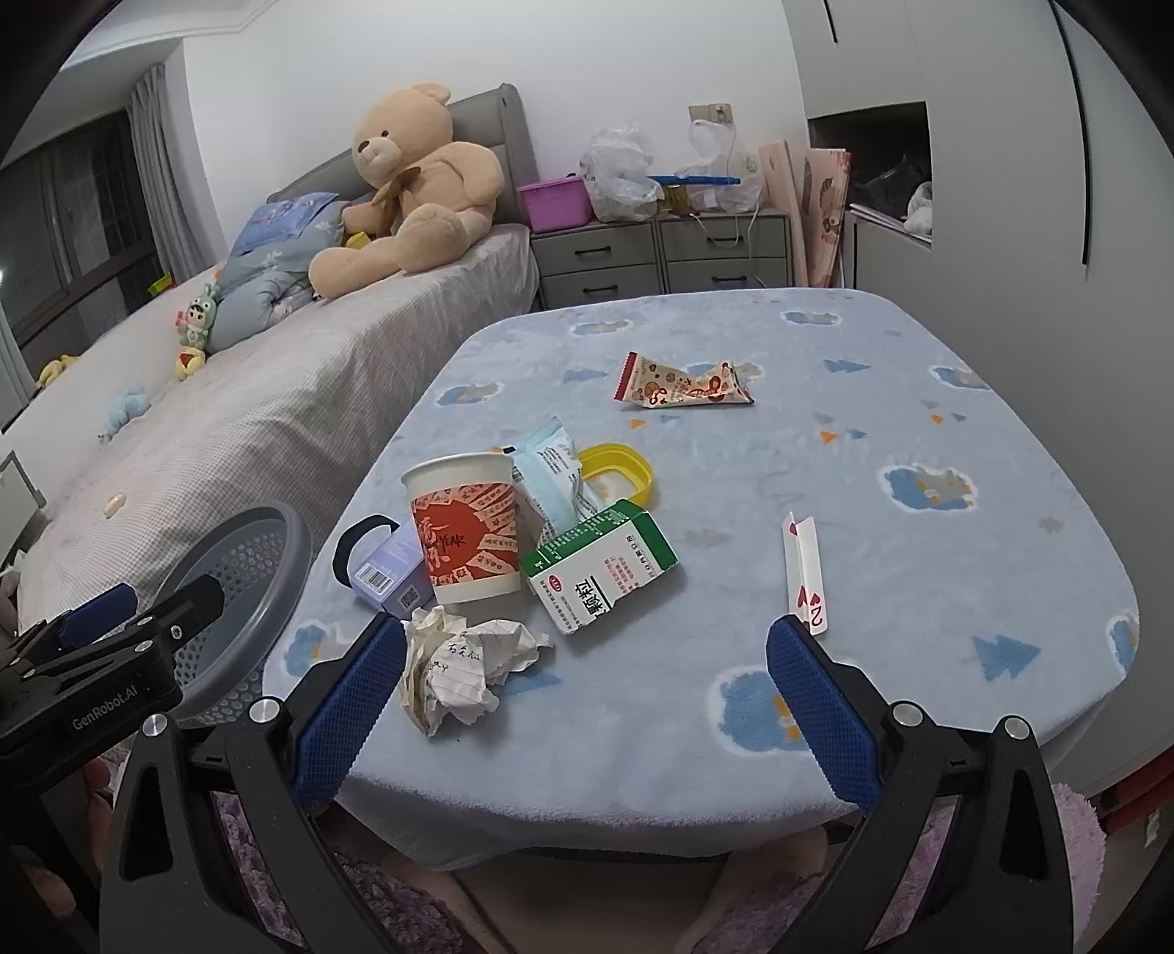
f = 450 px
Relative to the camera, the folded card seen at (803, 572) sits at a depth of 9.4 in.
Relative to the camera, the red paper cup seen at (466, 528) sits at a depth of 9.6 in.
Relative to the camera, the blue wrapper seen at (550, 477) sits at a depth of 11.5 in.
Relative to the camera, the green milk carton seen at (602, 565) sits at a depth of 9.8 in.
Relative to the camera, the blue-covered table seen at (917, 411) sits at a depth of 13.6 in.
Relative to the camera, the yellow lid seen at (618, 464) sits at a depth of 14.2 in.
